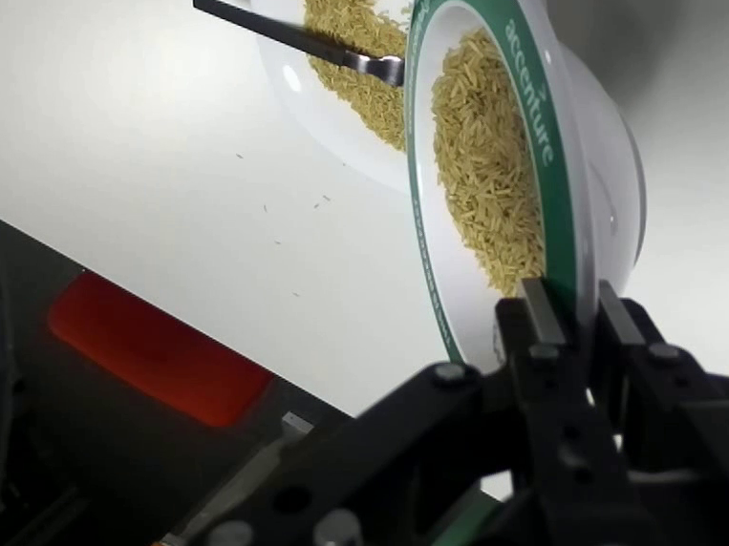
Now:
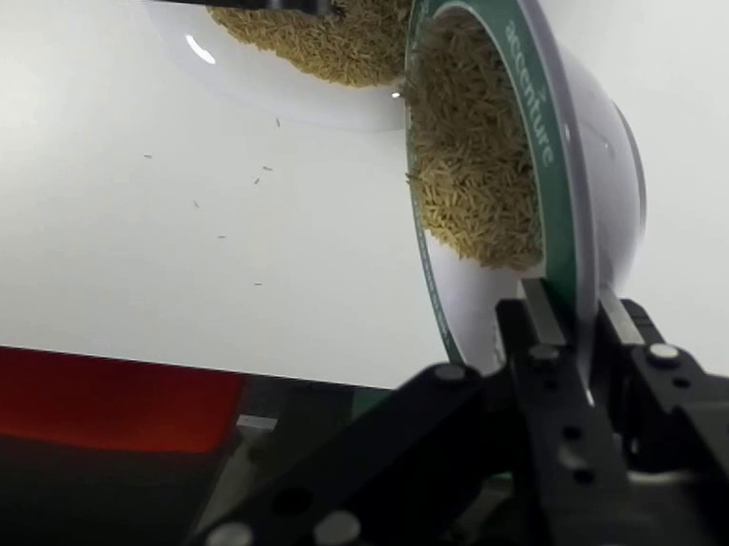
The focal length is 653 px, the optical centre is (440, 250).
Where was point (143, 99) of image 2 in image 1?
[247, 109]
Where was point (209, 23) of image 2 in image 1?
[305, 65]
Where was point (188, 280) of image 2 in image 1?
[244, 270]
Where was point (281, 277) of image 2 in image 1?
[317, 295]
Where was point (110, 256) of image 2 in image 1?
[190, 228]
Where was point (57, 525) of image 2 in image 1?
[109, 449]
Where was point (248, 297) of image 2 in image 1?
[287, 303]
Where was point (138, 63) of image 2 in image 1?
[250, 79]
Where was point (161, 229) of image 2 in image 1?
[234, 220]
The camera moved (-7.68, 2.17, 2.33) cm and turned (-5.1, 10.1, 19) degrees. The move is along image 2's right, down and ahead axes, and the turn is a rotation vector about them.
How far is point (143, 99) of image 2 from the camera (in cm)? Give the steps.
Match in image 1: (247, 109)
Lens distortion: small
Corrected for the turn = (247, 109) rotated by (5.1, -10.1, -19) degrees = (60, 133)
Disparity in x = 60 - 143 = -83 px
Pixels from centre = 60 - 440 = -380 px
Depth = (focal length * move right - pixels from centre * move ahead) / disparity = (653 * (-7.68) - (-380) * 2.33) / (-83) = (-5015.04 - (-885.4)) / (-83) = -4129.64 / (-83) = 49.8 cm
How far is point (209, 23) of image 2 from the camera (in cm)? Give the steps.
Match in image 1: (305, 65)
Lens distortion: small
Corrected for the turn = (305, 65) rotated by (5.1, -10.1, -19) degrees = (106, 67)
Disparity in x = 106 - 209 = -103 px
Pixels from centre = 106 - 440 = -334 px
Depth = (focal length * move right - pixels from centre * move ahead) / disparity = (653 * (-7.68) - (-334) * 2.33) / (-103) = (-5015.04 - (-778.22)) / (-103) = -4236.82 / (-103) = 41.1 cm
